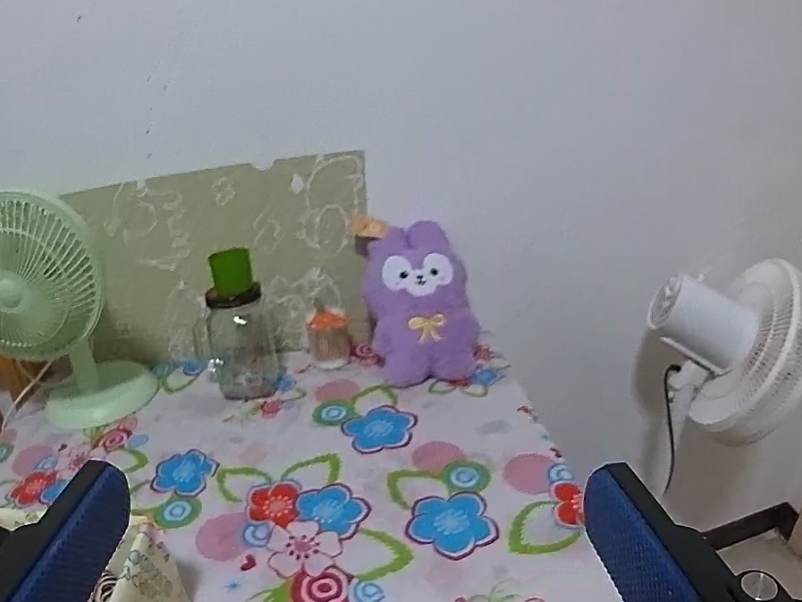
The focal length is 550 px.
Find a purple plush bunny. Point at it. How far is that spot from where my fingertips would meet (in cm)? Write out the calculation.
Where the fingertips would meet: pixel (359, 462), depth ~ 12.9 cm
Purple plush bunny: pixel (416, 284), depth ~ 69.7 cm
Ahead = object depth - fingertip depth = 69.7 - 12.9 = 56.8 cm
Right of the fingertips ~ 7.7 cm
Down from the fingertips ~ -7.0 cm
Straight-line distance = sqrt(ahead**2 + right**2 + down**2) = sqrt(56.8**2 + 7.7**2 + (-7.0)**2) = 57.7 cm
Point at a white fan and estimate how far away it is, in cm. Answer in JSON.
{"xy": [754, 340], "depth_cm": 62.9}
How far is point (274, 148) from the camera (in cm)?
73.1
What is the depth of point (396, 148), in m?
0.74
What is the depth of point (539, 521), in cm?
43.5
